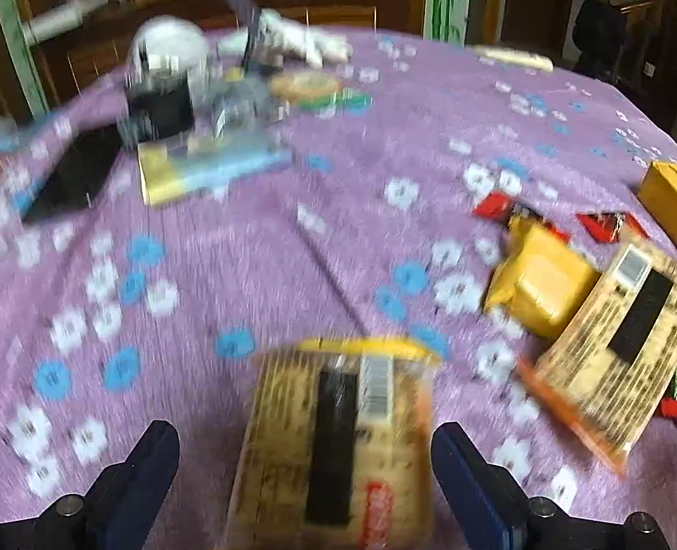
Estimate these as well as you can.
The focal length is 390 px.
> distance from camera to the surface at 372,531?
10.6cm.
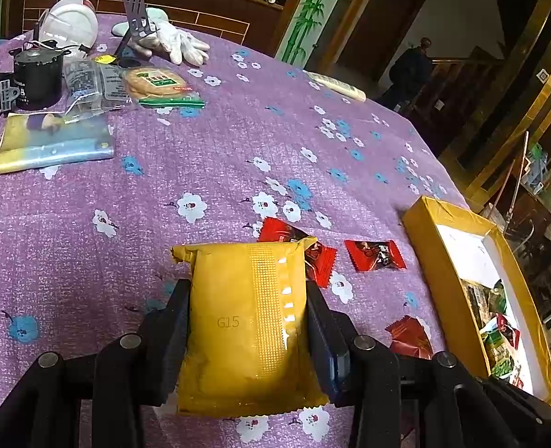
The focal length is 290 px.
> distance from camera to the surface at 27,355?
9.7cm.
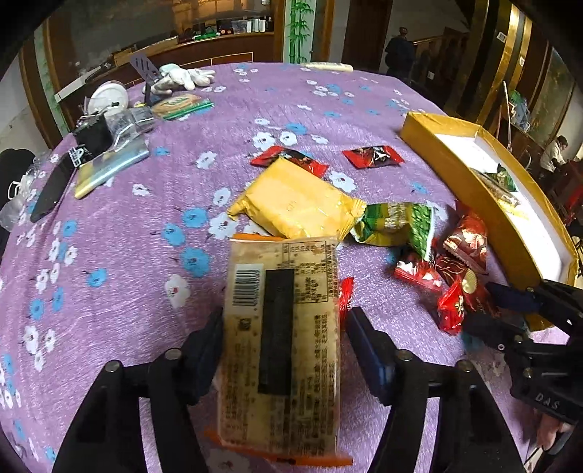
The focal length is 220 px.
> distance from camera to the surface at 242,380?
8.8cm.
